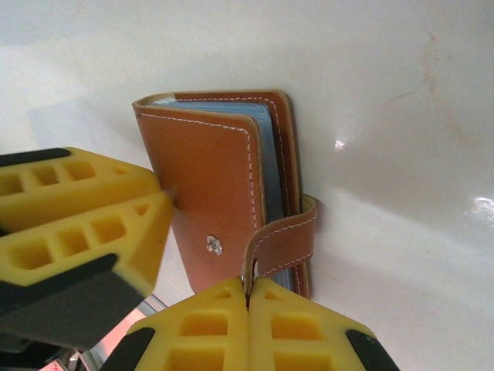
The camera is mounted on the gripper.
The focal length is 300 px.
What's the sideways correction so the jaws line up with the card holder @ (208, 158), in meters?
0.014 meters to the left
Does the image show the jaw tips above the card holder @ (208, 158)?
no
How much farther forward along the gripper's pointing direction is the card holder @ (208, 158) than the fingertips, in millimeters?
28 millimeters
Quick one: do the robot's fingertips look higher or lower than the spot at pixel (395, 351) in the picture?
higher
